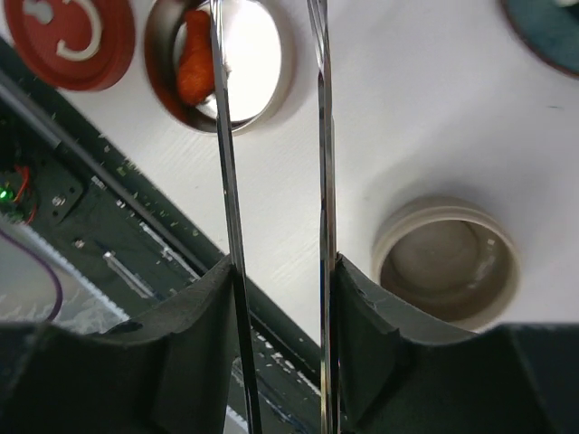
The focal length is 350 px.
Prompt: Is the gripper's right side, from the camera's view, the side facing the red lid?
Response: no

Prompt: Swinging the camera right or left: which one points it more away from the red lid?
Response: right

